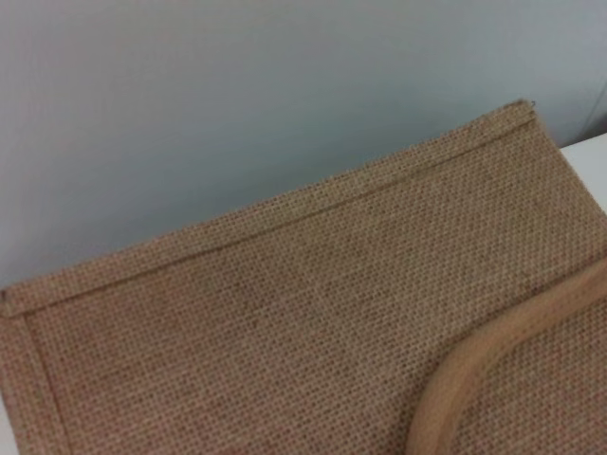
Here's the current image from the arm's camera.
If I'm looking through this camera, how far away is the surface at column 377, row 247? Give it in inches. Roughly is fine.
~10 in
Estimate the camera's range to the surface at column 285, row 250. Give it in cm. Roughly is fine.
~26 cm
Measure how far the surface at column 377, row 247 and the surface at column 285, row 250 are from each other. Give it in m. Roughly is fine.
~0.04 m
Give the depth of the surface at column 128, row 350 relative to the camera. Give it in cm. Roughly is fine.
~24 cm
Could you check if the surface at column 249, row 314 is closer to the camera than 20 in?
yes
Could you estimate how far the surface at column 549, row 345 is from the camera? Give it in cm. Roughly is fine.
~25 cm
